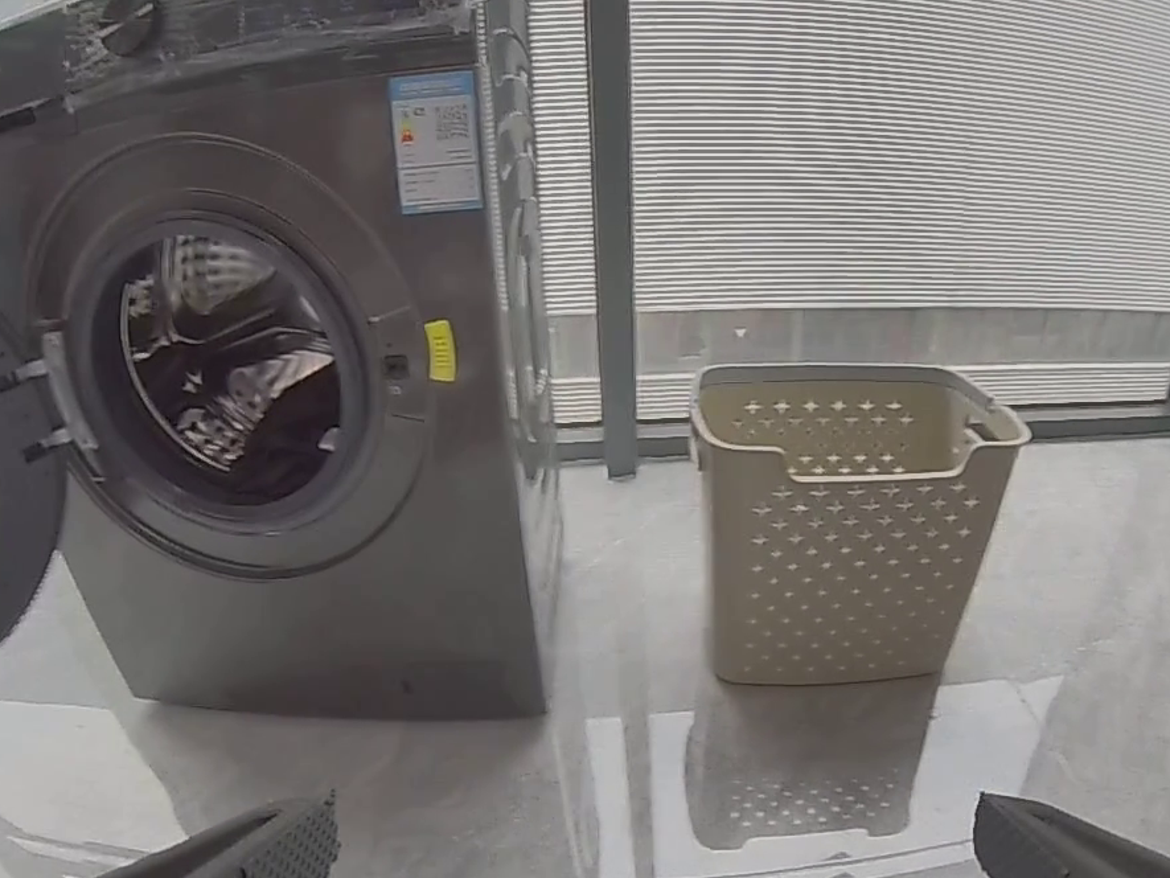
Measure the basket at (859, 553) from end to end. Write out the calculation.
Physical size ≈ 41.8 cm
Edges: (859, 366), (859, 681)
Size in the image = 681 - 366 = 315 px
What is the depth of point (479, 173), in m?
0.517
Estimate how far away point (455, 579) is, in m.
0.694
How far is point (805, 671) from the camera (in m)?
0.833
